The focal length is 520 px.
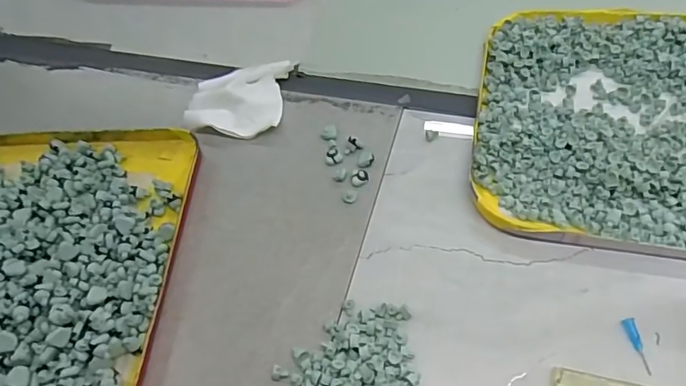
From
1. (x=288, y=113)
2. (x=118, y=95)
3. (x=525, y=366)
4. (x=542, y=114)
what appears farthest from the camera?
(x=118, y=95)

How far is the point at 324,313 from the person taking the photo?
32.2 cm

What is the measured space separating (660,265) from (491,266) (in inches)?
3.88

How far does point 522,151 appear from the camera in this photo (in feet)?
1.139

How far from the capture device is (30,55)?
19.69 inches

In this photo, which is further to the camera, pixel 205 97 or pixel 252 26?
pixel 252 26

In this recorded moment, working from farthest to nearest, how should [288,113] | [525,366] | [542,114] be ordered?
[288,113], [542,114], [525,366]

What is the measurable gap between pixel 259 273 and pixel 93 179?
5.87 inches

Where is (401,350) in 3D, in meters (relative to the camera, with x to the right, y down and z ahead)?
(0.034, 0.089, 0.301)

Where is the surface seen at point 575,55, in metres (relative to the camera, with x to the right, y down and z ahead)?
(0.178, -0.105, 0.383)

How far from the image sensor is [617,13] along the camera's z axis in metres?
0.394

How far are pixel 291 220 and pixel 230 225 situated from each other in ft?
0.144

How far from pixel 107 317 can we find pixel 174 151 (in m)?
0.131

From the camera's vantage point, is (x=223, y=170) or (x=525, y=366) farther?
(x=223, y=170)

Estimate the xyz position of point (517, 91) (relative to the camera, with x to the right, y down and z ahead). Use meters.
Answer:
(0.131, -0.076, 0.379)

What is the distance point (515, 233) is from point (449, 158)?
74mm

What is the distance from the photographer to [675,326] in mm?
281

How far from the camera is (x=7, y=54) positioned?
51.1cm

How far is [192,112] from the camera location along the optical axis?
0.417 metres

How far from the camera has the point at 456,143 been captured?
1.217 feet

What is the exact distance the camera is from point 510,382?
0.938 feet

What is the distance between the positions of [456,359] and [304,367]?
0.283ft

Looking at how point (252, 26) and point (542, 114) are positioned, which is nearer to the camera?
point (542, 114)
